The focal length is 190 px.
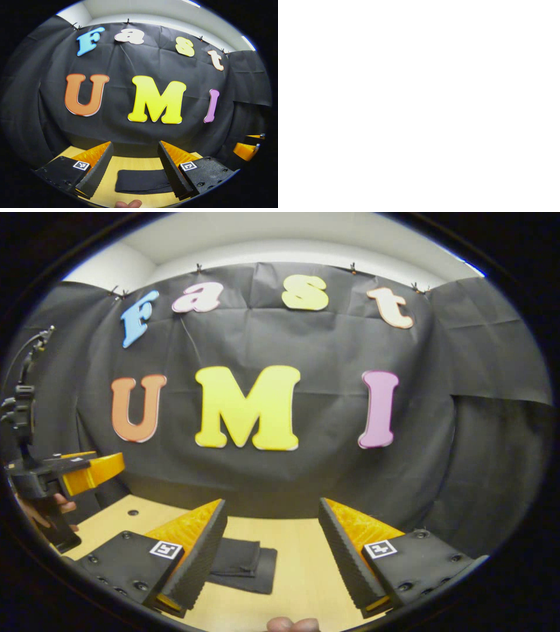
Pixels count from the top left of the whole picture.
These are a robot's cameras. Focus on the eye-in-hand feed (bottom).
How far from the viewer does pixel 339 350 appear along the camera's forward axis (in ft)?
1.79

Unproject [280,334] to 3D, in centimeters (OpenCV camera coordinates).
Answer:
(0.3, -31.5, 53.5)

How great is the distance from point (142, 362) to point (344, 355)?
2.167 feet

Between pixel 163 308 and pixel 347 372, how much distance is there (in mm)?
701

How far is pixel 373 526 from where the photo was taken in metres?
0.09

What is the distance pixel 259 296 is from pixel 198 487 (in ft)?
2.56

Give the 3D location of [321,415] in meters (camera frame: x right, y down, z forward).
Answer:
(0.126, -0.025, 0.553)

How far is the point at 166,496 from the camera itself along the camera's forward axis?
0.54m

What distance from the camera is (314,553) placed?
0.44 metres

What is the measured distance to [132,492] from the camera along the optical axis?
522mm

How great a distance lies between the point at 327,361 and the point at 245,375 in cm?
25.8

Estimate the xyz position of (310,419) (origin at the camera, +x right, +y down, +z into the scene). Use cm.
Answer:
(9.0, -0.7, 55.4)

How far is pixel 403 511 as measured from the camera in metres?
0.60

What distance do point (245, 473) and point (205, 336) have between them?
0.52 metres

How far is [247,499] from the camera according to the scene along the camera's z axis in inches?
22.64

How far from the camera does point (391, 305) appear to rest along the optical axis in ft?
1.79

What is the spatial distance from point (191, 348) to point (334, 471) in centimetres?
64.3

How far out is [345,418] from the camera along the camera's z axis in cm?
55.2
